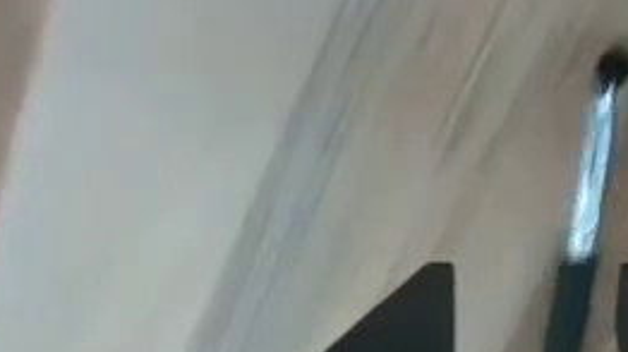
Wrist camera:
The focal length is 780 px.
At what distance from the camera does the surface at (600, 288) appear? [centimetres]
13.0 centimeters from the camera.
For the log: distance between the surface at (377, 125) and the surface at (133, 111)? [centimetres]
Roughly 4.3 centimeters.
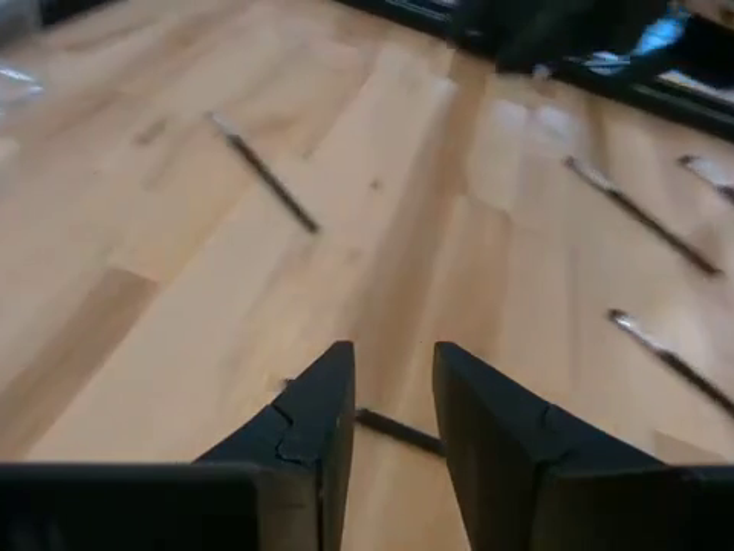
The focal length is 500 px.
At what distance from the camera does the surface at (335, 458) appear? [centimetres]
7.0 centimeters from the camera.
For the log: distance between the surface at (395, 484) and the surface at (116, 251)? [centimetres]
Roughly 18.5 centimeters.
